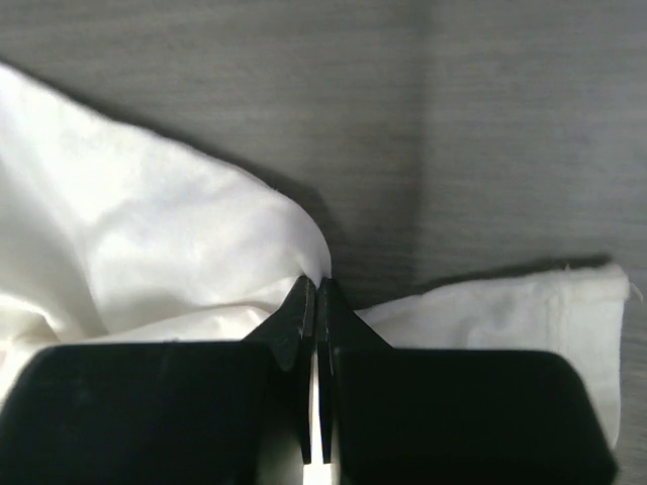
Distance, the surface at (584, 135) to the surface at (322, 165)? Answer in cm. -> Close to 7.5 cm.
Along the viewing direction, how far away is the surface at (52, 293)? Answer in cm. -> 17.7 cm.
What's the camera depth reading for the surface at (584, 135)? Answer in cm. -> Depth: 10.6 cm.
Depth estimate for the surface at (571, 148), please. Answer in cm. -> About 10.8 cm from the camera.
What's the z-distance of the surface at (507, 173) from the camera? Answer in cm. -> About 11.6 cm.
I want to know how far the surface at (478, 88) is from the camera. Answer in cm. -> About 10.8 cm from the camera.
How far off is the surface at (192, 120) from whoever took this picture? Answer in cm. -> That's 13.7 cm.
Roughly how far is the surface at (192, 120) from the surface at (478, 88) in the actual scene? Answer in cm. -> Roughly 9.3 cm.
